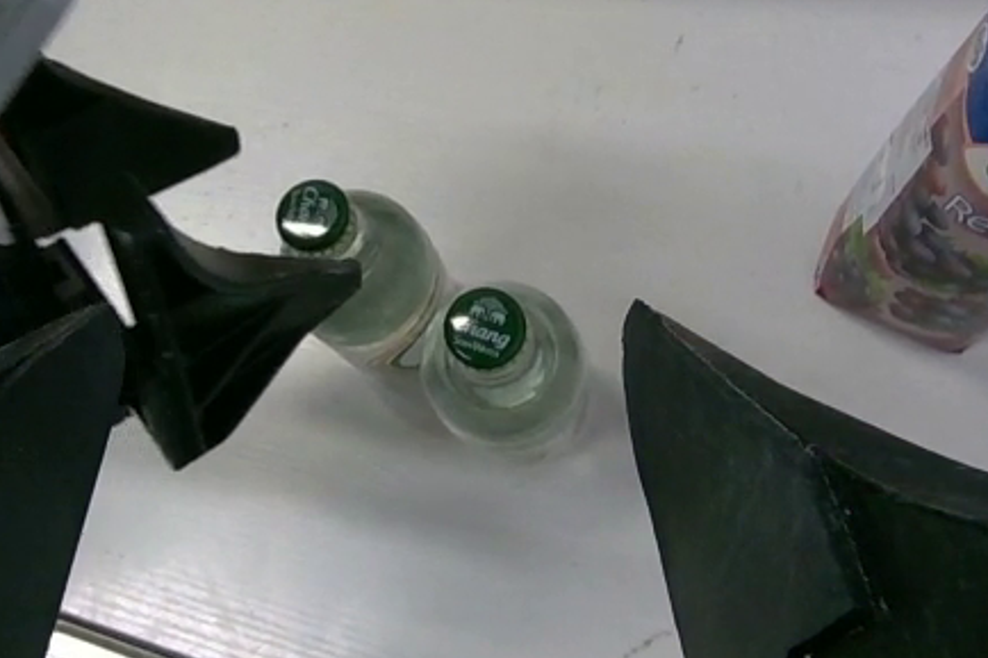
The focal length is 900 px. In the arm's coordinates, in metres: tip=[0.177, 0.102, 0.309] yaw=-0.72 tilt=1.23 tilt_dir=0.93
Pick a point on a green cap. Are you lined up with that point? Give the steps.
Green cap: at (483, 326)
Spot straight below the gripper: (500, 446)
Error right in the picture ≈ 0.001 m
Error up in the picture ≈ 0.032 m
Picture right, in the arm's axes = (cos(yaw), sin(yaw)) = (cos(-0.72), sin(-0.72)) = (0.752, -0.659)
Picture up, in the arm's axes = (-sin(yaw), cos(yaw)) = (0.659, 0.752)
Move = error right × picture right + error up × picture up = 0.001 × (0.752, -0.659) + 0.032 × (0.659, 0.752) = (0.022, 0.023) m
Target = tip + move = (0.177, 0.102) + (0.022, 0.023) = (0.199, 0.125) m
Distance to move = √(0.022² + 0.023²) = 0.032 m
Lined up (within 0.02 m)? 0.032 ≥ 0.02, so no
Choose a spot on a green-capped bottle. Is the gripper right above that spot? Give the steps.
Green-capped bottle: at (376, 331)
Spot straight below the gripper: (500, 446)
Error right in the picture ≈ -0.049 m
Error up in the picture ≈ 0.046 m
Picture right, in the arm's axes = (cos(yaw), sin(yaw)) = (cos(-0.72), sin(-0.72)) = (0.752, -0.659)
Picture up, in the arm's axes = (-sin(yaw), cos(yaw)) = (0.659, 0.752)
Move = error right × picture right + error up × picture up = -0.049 × (0.752, -0.659) + 0.046 × (0.659, 0.752) = (-0.007, 0.067) m
Target = tip + move = (0.177, 0.102) + (-0.007, 0.067) = (0.170, 0.169) m
Distance to move = √((-0.007)² + 0.067²) = 0.067 m
Lined up (within 0.02 m)? 0.067 ≥ 0.02, so no
